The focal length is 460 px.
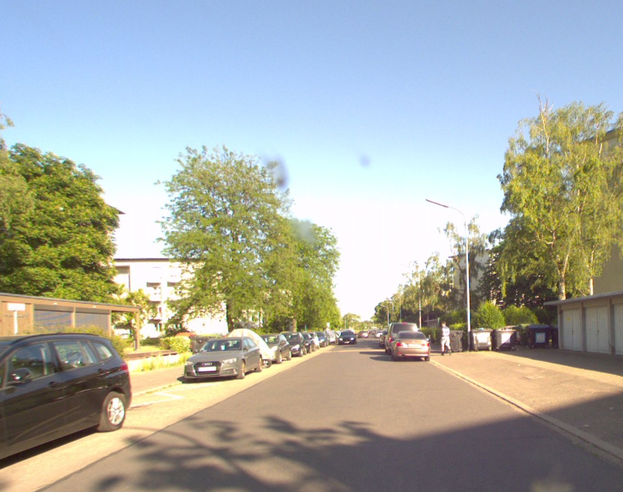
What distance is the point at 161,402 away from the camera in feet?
38.8

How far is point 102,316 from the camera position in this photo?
2838 cm

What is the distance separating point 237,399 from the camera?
441 inches

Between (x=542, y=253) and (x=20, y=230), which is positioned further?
(x=20, y=230)

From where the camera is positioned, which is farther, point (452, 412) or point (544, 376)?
point (544, 376)

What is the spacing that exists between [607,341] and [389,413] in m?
16.0

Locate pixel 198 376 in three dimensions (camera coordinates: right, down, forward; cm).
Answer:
(-341, 411, 1556)

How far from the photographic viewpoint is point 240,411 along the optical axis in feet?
30.5

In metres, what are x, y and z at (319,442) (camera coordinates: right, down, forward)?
(0.10, 2.70, 6.35)

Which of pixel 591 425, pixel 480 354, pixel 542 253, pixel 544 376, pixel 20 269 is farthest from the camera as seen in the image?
pixel 20 269

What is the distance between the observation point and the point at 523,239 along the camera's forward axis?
30.9 meters

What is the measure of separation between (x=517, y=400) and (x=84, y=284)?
31387mm

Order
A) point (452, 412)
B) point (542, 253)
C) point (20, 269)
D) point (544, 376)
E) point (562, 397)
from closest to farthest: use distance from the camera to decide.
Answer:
1. point (452, 412)
2. point (562, 397)
3. point (544, 376)
4. point (542, 253)
5. point (20, 269)

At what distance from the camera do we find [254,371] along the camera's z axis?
18.5 metres

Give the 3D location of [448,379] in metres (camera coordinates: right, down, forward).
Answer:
(4.03, 3.87, 12.96)

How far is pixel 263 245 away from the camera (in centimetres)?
4899

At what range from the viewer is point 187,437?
7.29 m

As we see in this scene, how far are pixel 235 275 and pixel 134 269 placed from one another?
4174 cm

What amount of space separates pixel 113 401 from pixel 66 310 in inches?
738

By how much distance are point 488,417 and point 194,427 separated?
197 inches

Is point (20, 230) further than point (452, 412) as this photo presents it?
Yes

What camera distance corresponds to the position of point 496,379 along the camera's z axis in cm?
1266

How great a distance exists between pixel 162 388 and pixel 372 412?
8599 mm
